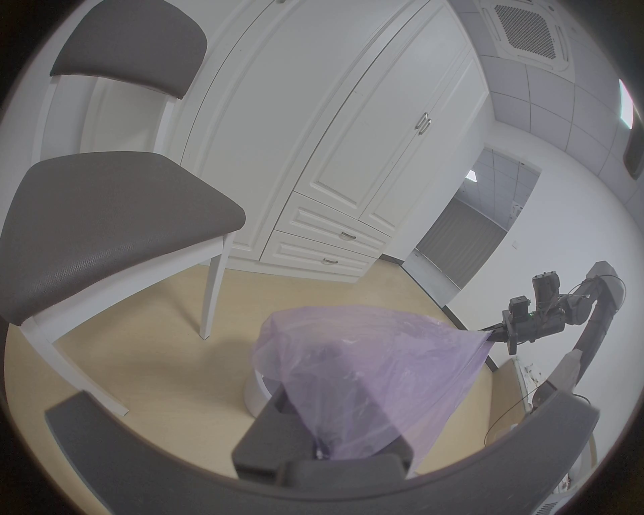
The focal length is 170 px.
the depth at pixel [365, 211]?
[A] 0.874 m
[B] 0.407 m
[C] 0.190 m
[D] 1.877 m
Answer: A
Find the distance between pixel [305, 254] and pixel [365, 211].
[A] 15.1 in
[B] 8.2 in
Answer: A
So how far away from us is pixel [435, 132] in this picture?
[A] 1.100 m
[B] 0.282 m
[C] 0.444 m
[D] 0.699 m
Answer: D
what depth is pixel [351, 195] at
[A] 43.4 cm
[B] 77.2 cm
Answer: B
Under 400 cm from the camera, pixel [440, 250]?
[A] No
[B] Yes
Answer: A
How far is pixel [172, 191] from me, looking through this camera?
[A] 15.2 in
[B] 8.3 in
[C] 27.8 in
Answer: B
